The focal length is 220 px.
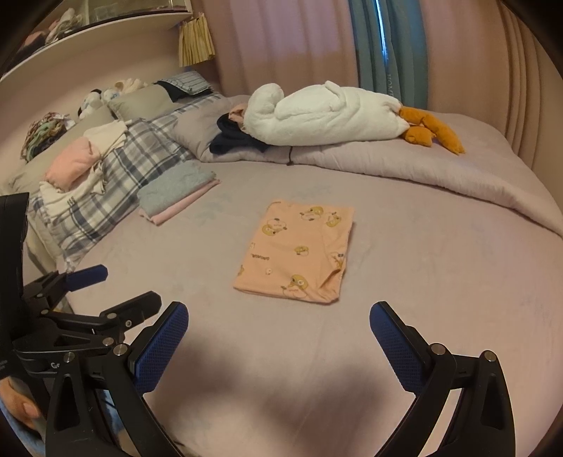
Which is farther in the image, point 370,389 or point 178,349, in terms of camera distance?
point 178,349

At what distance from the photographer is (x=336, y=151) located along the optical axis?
1.923 ft

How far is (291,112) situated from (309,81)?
80.4 centimetres

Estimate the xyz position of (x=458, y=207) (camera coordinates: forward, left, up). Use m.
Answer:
(0.409, -0.446, 0.088)

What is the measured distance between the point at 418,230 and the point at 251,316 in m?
0.368

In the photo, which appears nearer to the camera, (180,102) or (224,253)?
(224,253)

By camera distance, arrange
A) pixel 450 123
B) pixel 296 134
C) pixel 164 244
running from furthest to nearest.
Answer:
pixel 450 123
pixel 296 134
pixel 164 244

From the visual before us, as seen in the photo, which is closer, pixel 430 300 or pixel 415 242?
pixel 430 300

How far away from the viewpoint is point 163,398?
0.742ft

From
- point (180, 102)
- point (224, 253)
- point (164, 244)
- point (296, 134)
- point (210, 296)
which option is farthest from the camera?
point (180, 102)

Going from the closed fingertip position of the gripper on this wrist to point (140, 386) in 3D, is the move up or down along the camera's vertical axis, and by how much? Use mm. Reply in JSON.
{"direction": "down", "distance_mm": 18}

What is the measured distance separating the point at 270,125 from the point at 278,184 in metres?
0.183

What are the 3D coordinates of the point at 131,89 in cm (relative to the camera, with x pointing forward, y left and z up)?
(80.0, 87.3, 89.8)

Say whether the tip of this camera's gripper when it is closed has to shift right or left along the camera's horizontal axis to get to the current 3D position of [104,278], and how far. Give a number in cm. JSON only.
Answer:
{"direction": "left", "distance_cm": 19.1}

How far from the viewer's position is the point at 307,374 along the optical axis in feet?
0.801

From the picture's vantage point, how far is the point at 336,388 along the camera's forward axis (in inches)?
8.78

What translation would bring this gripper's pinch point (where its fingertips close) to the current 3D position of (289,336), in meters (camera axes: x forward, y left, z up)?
(0.161, -0.011, -0.098)

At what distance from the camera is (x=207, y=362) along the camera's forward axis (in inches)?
10.74

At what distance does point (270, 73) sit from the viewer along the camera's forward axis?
3.577 ft

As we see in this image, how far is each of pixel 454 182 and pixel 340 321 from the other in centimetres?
48.2

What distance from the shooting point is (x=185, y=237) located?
49.6 centimetres

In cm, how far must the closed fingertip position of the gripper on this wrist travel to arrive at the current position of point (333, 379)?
18.6

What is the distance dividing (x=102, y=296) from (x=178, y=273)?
0.778 ft

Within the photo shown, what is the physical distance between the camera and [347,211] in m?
0.398

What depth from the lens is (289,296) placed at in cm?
32.8

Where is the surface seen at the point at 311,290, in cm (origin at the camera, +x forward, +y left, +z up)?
(32.0, -4.6, -7.3)

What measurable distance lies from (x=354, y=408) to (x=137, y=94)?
149.7cm
